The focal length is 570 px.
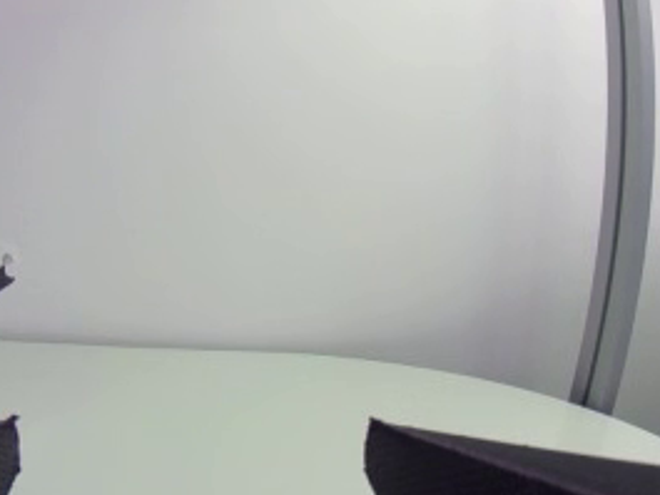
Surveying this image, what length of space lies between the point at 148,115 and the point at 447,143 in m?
0.440

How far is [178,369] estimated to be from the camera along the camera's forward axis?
68.1 centimetres

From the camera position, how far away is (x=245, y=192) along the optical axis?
78.4 cm

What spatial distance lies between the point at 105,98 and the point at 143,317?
31.5 cm

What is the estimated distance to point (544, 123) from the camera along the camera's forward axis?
88.4cm

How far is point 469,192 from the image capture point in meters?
0.867

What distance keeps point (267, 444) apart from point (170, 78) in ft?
1.638

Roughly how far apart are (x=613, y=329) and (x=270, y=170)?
1.702ft

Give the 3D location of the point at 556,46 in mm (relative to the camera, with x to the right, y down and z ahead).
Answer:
(398, -339, 869)

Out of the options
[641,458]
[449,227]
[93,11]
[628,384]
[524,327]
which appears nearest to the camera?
[641,458]

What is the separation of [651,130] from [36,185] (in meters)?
0.828

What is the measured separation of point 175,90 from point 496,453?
742 millimetres

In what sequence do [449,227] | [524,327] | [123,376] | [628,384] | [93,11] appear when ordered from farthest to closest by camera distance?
[628,384] → [524,327] → [449,227] → [93,11] → [123,376]

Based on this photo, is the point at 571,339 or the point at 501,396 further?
the point at 571,339

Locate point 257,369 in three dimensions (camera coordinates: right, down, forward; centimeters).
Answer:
(-9.1, 15.8, 71.7)

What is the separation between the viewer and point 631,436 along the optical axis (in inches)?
23.13

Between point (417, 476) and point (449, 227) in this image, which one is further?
point (449, 227)

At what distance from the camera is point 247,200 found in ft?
2.579

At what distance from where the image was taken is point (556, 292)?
3.059 feet

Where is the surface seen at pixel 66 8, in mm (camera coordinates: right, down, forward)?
(-346, -342, 674)

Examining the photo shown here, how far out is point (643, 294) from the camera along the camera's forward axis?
973 mm

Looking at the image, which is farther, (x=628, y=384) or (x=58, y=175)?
(x=628, y=384)

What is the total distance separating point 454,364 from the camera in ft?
2.964
